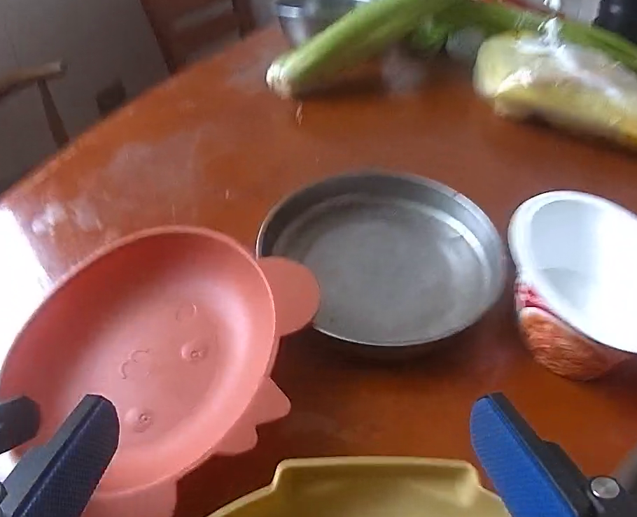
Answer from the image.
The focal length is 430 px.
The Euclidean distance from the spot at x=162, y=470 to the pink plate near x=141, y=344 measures 80 millimetres.
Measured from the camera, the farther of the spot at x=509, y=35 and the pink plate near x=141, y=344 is the spot at x=509, y=35.
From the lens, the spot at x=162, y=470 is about 149 millimetres away.
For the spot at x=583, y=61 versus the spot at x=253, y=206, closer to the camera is the spot at x=253, y=206.
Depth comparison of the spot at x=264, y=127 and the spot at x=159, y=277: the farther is the spot at x=264, y=127.
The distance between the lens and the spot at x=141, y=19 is 1149 millimetres.
